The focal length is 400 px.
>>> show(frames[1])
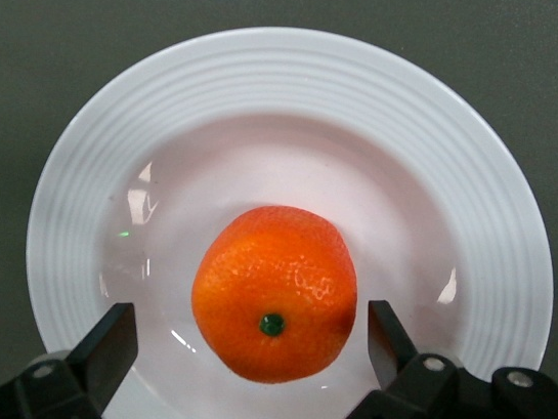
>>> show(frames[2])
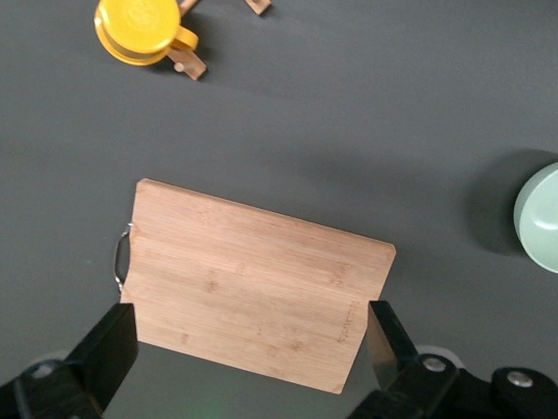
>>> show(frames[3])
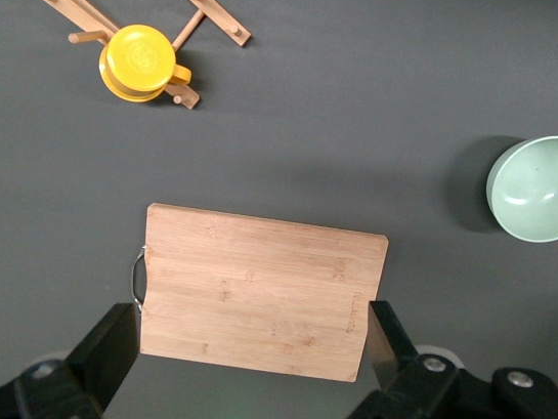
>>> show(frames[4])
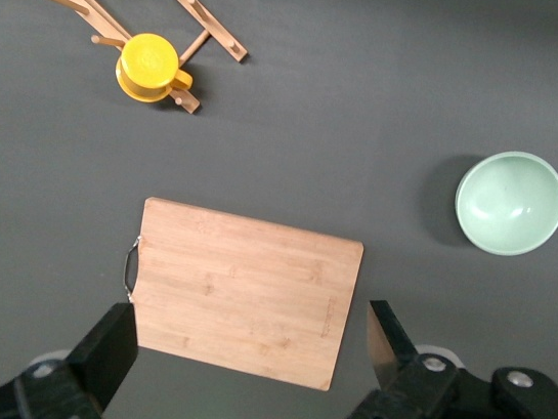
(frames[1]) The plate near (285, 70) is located 0.105 metres from the end effector's fingertips.
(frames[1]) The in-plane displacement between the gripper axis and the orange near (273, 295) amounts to 0.009 metres to the right and 0.024 metres up.
